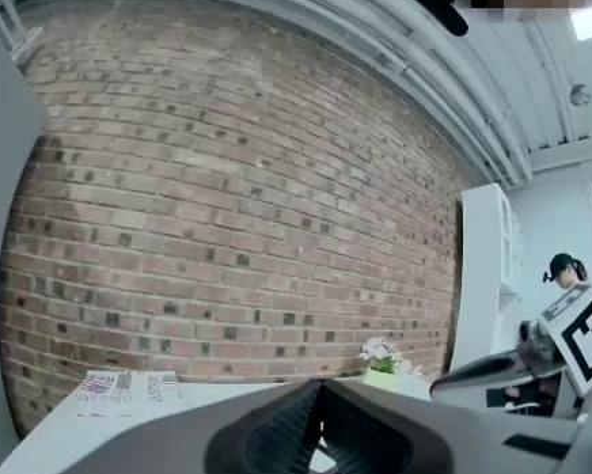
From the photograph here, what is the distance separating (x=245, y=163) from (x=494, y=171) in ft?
8.911

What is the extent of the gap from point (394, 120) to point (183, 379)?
1.598m

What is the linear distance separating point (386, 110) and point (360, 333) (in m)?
1.243

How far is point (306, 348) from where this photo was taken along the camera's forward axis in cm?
66.4

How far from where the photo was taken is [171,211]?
59.1 centimetres

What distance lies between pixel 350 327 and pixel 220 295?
51.9 cm

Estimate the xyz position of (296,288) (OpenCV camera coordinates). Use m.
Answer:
(0.001, 0.179, 0.695)

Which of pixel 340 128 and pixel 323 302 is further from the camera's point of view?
pixel 340 128

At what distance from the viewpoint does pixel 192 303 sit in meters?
0.562

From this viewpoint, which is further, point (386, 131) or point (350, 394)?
point (386, 131)

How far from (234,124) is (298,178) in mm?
308

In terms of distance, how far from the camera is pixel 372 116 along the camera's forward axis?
1029 millimetres

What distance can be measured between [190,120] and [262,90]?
1.061 ft

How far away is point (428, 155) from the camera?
1.198m

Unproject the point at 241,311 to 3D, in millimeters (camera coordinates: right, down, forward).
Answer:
(-178, 232, 611)

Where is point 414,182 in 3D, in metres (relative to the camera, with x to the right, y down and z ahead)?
(0.670, -0.335, 1.072)

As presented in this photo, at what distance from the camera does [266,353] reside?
0.610m

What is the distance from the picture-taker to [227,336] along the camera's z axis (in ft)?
1.898

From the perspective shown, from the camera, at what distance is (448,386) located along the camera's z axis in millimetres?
134

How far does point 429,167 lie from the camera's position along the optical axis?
1175 millimetres

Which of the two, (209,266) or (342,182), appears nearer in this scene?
(209,266)

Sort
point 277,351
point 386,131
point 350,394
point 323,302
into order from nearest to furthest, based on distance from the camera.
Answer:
point 350,394 < point 277,351 < point 323,302 < point 386,131

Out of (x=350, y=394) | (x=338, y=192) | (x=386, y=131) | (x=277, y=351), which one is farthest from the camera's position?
(x=386, y=131)
